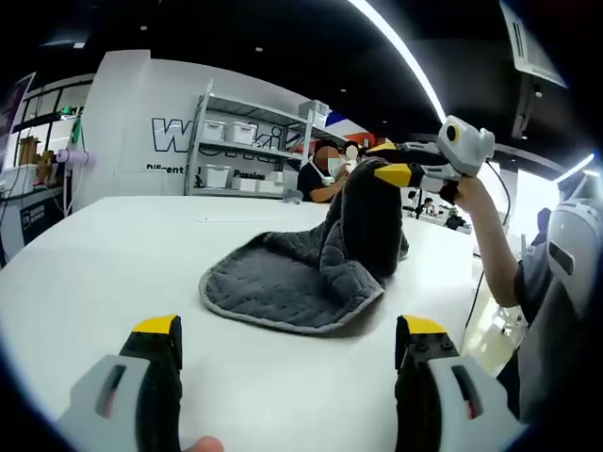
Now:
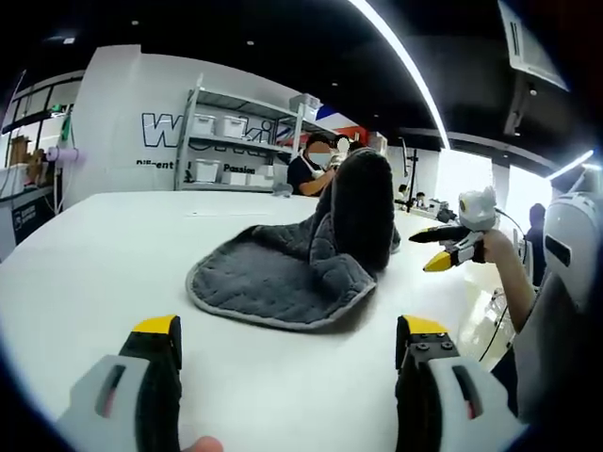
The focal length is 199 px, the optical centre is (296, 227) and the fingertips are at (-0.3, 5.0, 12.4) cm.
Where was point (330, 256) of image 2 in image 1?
[339, 263]
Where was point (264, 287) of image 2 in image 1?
[276, 292]
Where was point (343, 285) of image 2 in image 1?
[351, 291]
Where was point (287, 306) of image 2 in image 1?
[297, 311]
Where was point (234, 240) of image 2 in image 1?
[245, 246]
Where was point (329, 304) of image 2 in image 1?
[337, 309]
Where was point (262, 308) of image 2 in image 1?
[273, 312]
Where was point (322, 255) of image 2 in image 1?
[332, 262]
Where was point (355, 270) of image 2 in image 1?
[363, 277]
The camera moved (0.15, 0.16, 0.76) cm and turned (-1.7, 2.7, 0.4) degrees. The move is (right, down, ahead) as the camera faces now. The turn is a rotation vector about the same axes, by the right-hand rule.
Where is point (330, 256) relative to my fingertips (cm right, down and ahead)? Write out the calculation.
In image 1: (339, 263)
Lens distortion: small
Corrected for the turn = (339, 263) rotated by (1.7, -2.7, -0.4) degrees = (329, 256)
Parallax in x = 329 - 330 = -1 px, too small to triangulate
Depth by eye: about 22.6 cm
Right of the camera = (x - centre x) * depth / focal length = (330 - 296) * 22.6 / 199 = 3.9 cm
Down from the camera = (y - centre y) * depth / focal length = (256 - 227) * 22.6 / 199 = 3.3 cm
From the fingertips = (right, down, depth) - fingertips = (3.9, 3.3, 22.6) - (-0.3, 5.0, 12.4) = (4.2, -1.7, 10.2) cm
Is that point where the fingertips would close? no
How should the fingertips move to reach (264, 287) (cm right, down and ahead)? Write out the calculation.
In image 1: (276, 292)
Lens distortion: small
Corrected for the turn = (276, 292) rotated by (1.7, -2.7, -0.4) degrees = (267, 286)
Parallax in x = 267 - 264 = 3 px, too small to triangulate
Depth by eye: about 20.8 cm
Right of the camera: about -3.5 cm
Down from the camera: about 6.5 cm
From the fingertips = (right, down, depth) - fingertips = (-3.5, 6.5, 20.8) - (-0.3, 5.0, 12.4) = (-3.2, 1.5, 8.4) cm
Is that point where the fingertips would close? no
